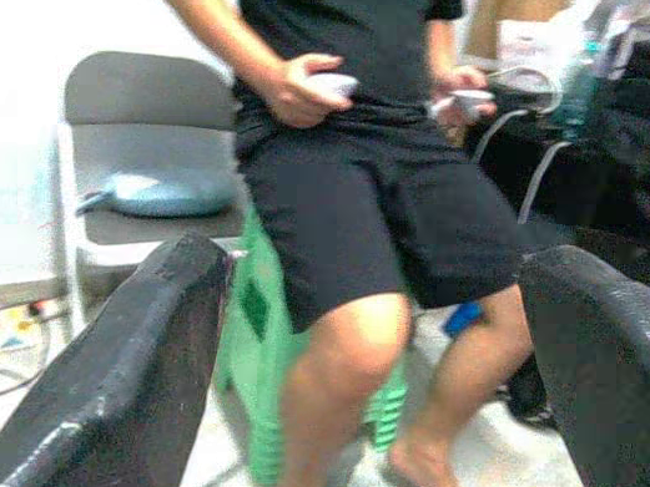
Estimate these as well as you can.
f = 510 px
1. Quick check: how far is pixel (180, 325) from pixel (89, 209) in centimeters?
109.6 cm
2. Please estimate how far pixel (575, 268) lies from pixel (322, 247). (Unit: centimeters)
57.0 cm
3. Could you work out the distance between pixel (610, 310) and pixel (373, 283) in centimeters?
55.4 cm
